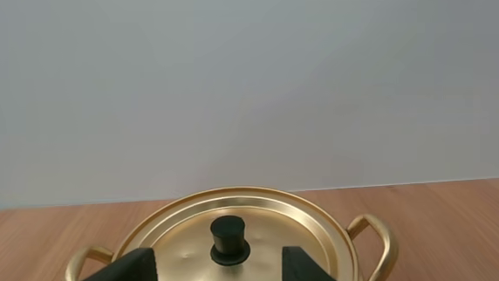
Along its longest axis, the lid knob seen at 230,248 measures 3.1 centimeters.
The real-world width of the lid knob seen at 230,248 is close to 2.0 centimeters.
